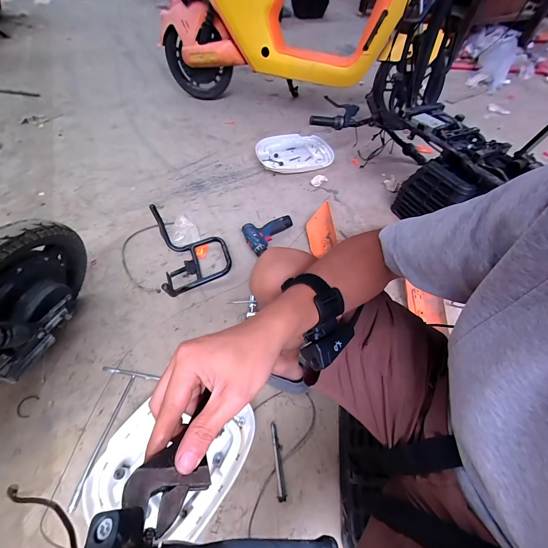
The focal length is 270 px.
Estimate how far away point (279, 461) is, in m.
0.610
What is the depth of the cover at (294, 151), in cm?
130.9
